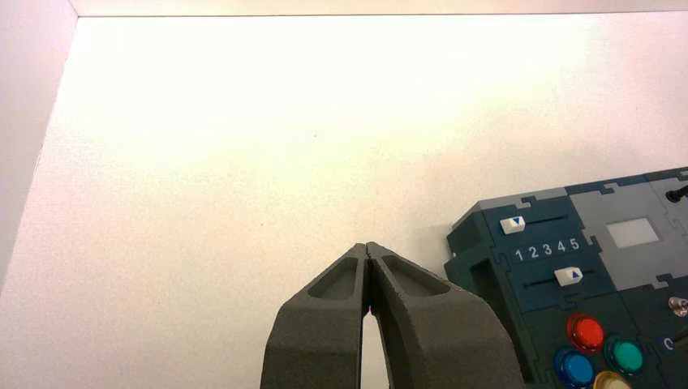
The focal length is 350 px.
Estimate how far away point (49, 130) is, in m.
0.44
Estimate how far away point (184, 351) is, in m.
0.35
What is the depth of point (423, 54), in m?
0.55
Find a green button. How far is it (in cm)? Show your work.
Position in the image: (626, 352)
Endpoints: (614, 356), (642, 356)
Span in pixels = 642 − 614 = 28 px
Real span ≈ 2.3 cm
Distance = focal length × real span ÷ span in pixels = 350 × 2.3 ÷ 28 = 28.7 cm
